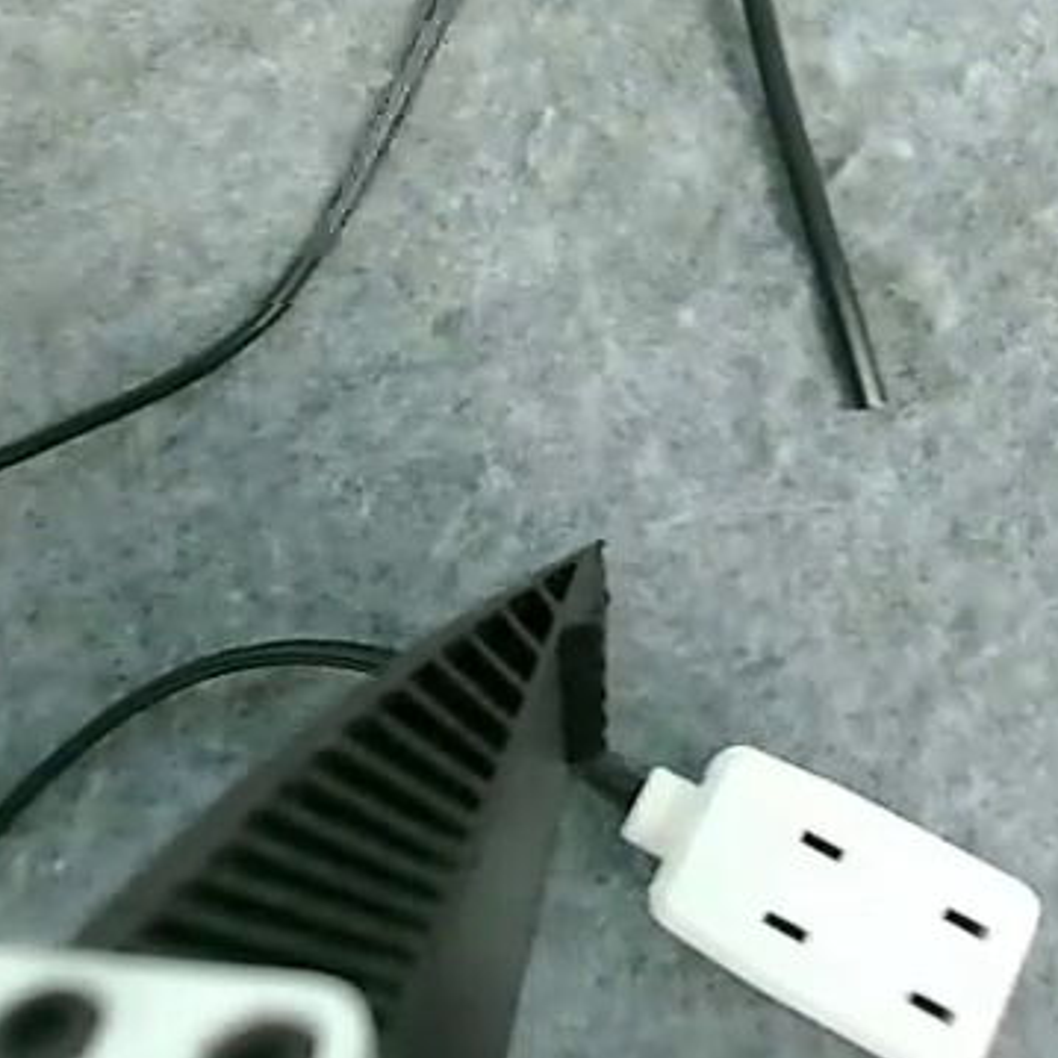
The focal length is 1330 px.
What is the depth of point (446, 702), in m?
0.11
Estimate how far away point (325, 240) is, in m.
0.22
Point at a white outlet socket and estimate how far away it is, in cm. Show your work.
Position in the image: (841, 912)
Edge pixels: (636, 802), (1007, 1001)
Span in the image = √((1007 - 636)² + (1001 - 802)²) = 421 px
Physical span ≈ 5.6 cm
Depth = focal length × physical span / span in the image = 1330 × 5.6 / 421 = 17.7 cm
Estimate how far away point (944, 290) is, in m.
0.22
